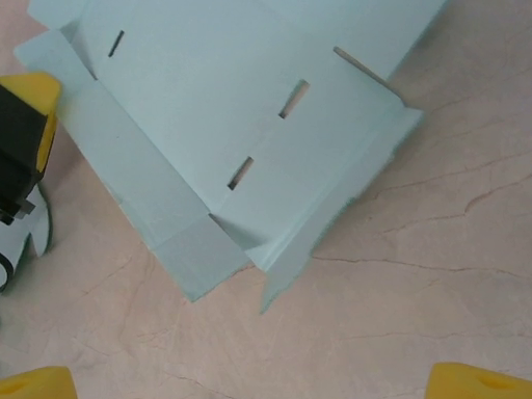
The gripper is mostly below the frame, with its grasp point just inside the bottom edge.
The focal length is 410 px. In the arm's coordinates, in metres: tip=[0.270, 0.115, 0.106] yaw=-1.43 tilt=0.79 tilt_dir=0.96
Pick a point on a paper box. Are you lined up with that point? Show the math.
Paper box: at (248, 84)
Spot straight below the gripper: (387, 321)
Offset right in the image ≈ -0.066 m
Offset up in the image ≈ 0.117 m
Image right, in the arm's axes = (cos(yaw), sin(yaw)) = (cos(-1.43), sin(-1.43)) = (0.140, -0.990)
Image up, in the arm's axes = (-sin(yaw), cos(yaw)) = (0.990, 0.140)
Move = offset right × image right + offset up × image up = -0.066 × (0.140, -0.990) + 0.117 × (0.990, 0.140) = (0.107, 0.082) m
Target = tip + move = (0.270, 0.115) + (0.107, 0.082) = (0.377, 0.197) m
Distance to move = √(0.107² + 0.082²) = 0.135 m
Lined up (within 0.02 m)? 0.135 ≥ 0.02, so no
